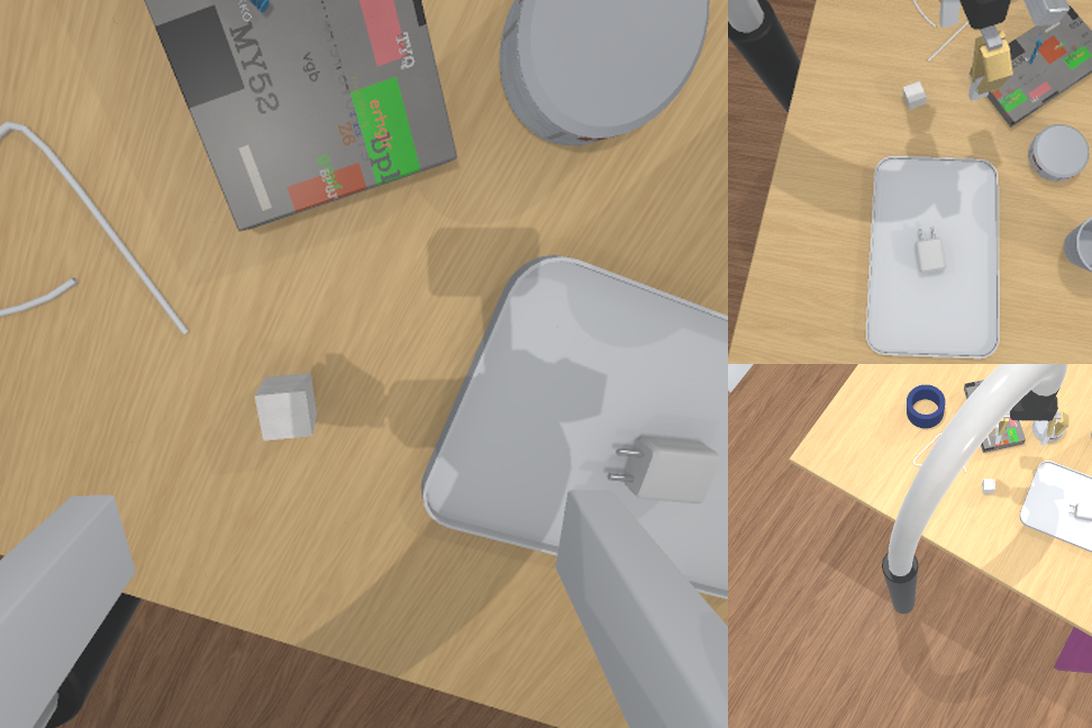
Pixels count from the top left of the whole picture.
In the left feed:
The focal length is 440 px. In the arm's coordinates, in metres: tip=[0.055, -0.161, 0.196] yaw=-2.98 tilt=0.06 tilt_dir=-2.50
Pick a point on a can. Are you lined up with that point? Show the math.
Can: at (598, 63)
Where the gripper would land: (352, 323)
Gap right in the image ≈ 0.113 m
Gap up in the image ≈ 0.124 m
Image right, in the arm's axes = (cos(yaw), sin(yaw)) = (cos(-2.98), sin(-2.98)) = (-0.987, -0.161)
Image up, in the arm's axes = (-sin(yaw), cos(yaw)) = (0.161, -0.987)
Move = gap right · image right + gap up · image up = 0.113 · (-0.987, -0.161) + 0.124 · (0.161, -0.987) = (-0.092, -0.141) m
New position = tip + move = (0.055, -0.161) + (-0.092, -0.141) = (-0.037, -0.302) m
Length of the move = √((-0.092)² + (-0.141)²) = 0.168 m
Lined up (within 0.02 m)? 0.168 ≥ 0.02, so no
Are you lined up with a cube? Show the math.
Cube: at (285, 407)
Where the gripper would land: (352, 323)
Gap right in the image ≈ -0.039 m
Gap up in the image ≈ -0.040 m
Image right, in the arm's axes = (cos(yaw), sin(yaw)) = (cos(-2.98), sin(-2.98)) = (-0.987, -0.161)
Image up, in the arm's axes = (-sin(yaw), cos(yaw)) = (0.161, -0.987)
Move = gap right · image right + gap up · image up = -0.039 · (-0.987, -0.161) + (-0.040) · (0.161, -0.987) = (0.032, 0.046) m
New position = tip + move = (0.055, -0.161) + (0.032, 0.046) = (0.087, -0.115) m
Length of the move = √(0.032² + 0.046²) = 0.056 m
Lined up (within 0.02 m)? 0.056 ≥ 0.02, so no
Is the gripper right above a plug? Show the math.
Plug: at (669, 469)
Where the gripper would land: (352, 323)
Gap right in the image ≈ 0.197 m
Gap up in the image ≈ -0.093 m
Image right, in the arm's axes = (cos(yaw), sin(yaw)) = (cos(-2.98), sin(-2.98)) = (-0.987, -0.161)
Image up, in the arm's axes = (-sin(yaw), cos(yaw)) = (0.161, -0.987)
Move = gap right · image right + gap up · image up = 0.197 · (-0.987, -0.161) + (-0.093) · (0.161, -0.987) = (-0.209, 0.060) m
New position = tip + move = (0.055, -0.161) + (-0.209, 0.060) = (-0.154, -0.101) m
Length of the move = √((-0.209)² + 0.060²) = 0.217 m
Lined up (within 0.02 m)? 0.217 ≥ 0.02, so no
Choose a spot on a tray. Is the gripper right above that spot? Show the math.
Tray: at (631, 378)
Where the gripper would land: (352, 323)
Gap right in the image ≈ 0.177 m
Gap up in the image ≈ -0.040 m
Image right, in the arm's axes = (cos(yaw), sin(yaw)) = (cos(-2.98), sin(-2.98)) = (-0.987, -0.161)
Image up, in the arm's axes = (-sin(yaw), cos(yaw)) = (0.161, -0.987)
Move = gap right · image right + gap up · image up = 0.177 · (-0.987, -0.161) + (-0.040) · (0.161, -0.987) = (-0.181, 0.011) m
New position = tip + move = (0.055, -0.161) + (-0.181, 0.011) = (-0.126, -0.150) m
Length of the move = √((-0.181)² + 0.011²) = 0.181 m
Lined up (within 0.02 m)? 0.181 ≥ 0.02, so no
